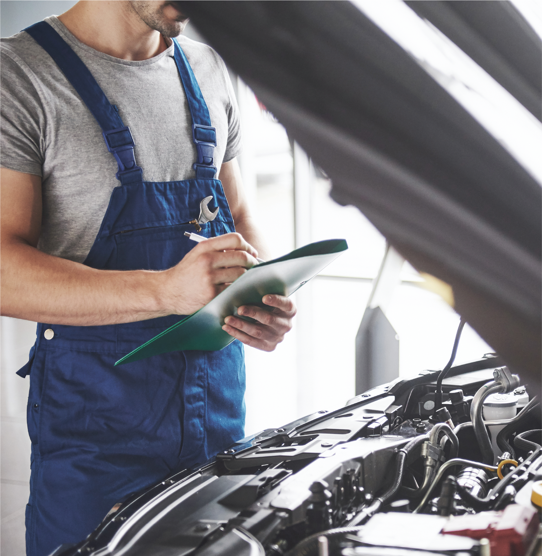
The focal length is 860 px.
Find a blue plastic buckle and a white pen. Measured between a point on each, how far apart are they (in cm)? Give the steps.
Blue plastic buckle: pixel (122, 149), depth: about 137.3 cm
White pen: pixel (203, 239), depth: about 133.6 cm
Difference in the image plane: about 19.7 cm
Depth difference = 137.3 - 133.6 = 3.7 cm
Straight-line distance = sqrt(difference in the image plane^2 + depth difference^2) = sqrt(19.7^2 + 3.7^2) = 20.0 cm
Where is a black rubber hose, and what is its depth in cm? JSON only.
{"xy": [447, 368], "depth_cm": 146.8}
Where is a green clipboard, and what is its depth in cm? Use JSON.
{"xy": [238, 296], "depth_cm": 121.7}
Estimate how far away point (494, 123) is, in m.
1.128
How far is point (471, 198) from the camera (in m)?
1.128
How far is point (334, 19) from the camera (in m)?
1.295
